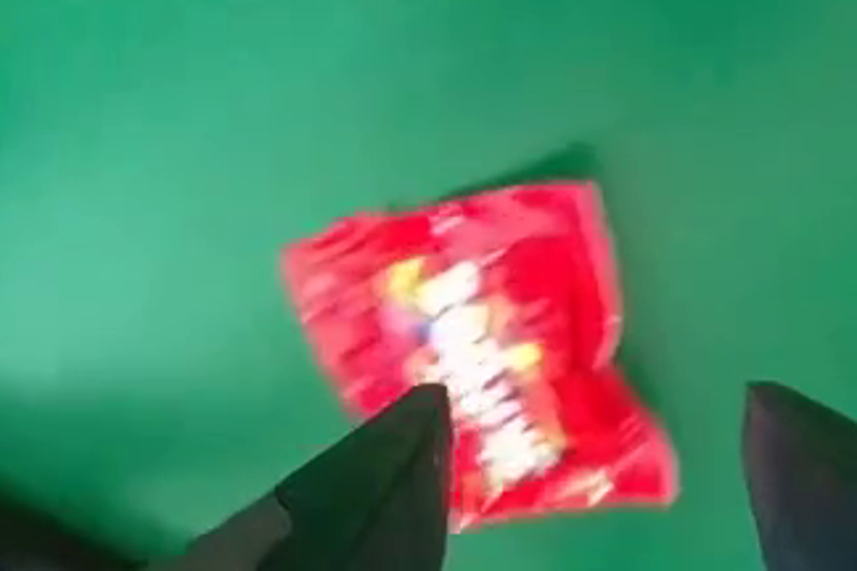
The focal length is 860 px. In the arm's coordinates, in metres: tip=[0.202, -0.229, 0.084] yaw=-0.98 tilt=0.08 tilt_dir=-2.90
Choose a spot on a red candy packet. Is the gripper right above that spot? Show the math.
Red candy packet: pixel (456, 294)
Spot straight below the gripper: (589, 216)
Gap right in the picture ≈ -0.028 m
Gap up in the picture ≈ -0.017 m
Picture right, in the arm's axes = (cos(yaw), sin(yaw)) = (cos(-0.98), sin(-0.98)) = (0.557, -0.830)
Picture up, in the arm's axes = (-sin(yaw), cos(yaw)) = (0.830, 0.557)
Move = gap right · picture right + gap up · picture up = -0.028 · (0.557, -0.830) + (-0.017) · (0.830, 0.557) = (-0.030, 0.014) m
New position = tip + move = (0.202, -0.229) + (-0.030, 0.014) = (0.172, -0.215) m
Length of the move = √((-0.030)² + 0.014²) = 0.033 m
Lined up (within 0.02 m)? 0.033 ≥ 0.02, so no
